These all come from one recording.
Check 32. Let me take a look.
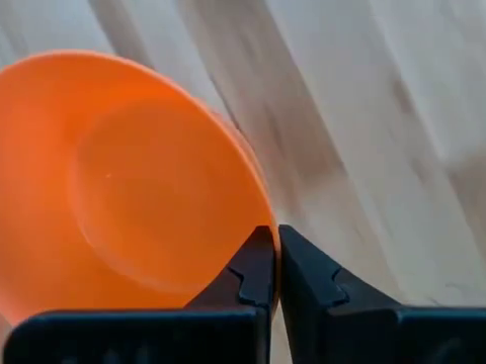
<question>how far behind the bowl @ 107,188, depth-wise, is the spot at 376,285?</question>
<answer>4.5 cm</answer>
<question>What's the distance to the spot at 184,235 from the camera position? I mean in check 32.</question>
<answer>13.4 cm</answer>
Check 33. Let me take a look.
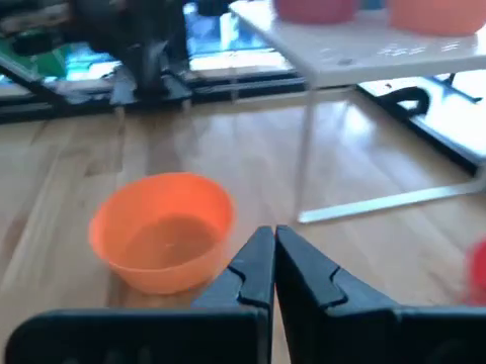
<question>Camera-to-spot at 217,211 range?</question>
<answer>31.5 cm</answer>
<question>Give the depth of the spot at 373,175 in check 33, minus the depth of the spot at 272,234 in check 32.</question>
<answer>29.5 cm</answer>
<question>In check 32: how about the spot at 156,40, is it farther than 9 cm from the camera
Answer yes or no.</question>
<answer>yes</answer>
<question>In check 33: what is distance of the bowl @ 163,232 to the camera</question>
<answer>32.0 cm</answer>
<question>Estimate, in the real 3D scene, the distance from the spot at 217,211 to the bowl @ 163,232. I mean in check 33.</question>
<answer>5.6 cm</answer>
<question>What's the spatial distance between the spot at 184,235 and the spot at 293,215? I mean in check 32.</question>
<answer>7.1 cm</answer>
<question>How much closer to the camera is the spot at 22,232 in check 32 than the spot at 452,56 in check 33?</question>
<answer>13.6 cm</answer>
